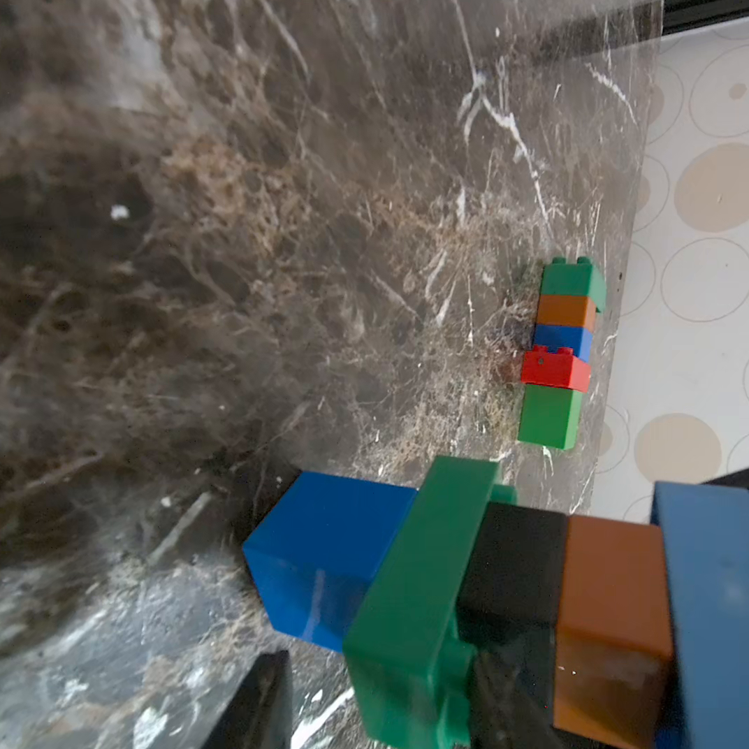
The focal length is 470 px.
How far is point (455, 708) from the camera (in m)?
0.093
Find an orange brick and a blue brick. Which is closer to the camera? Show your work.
Orange brick: pixel (616, 645), depth ≈ 8.6 cm
Blue brick: pixel (314, 549), depth ≈ 12.1 cm
Depths: 8.6 < 12.1
Closer: orange brick
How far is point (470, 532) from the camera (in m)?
0.113
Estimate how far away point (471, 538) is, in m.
0.112
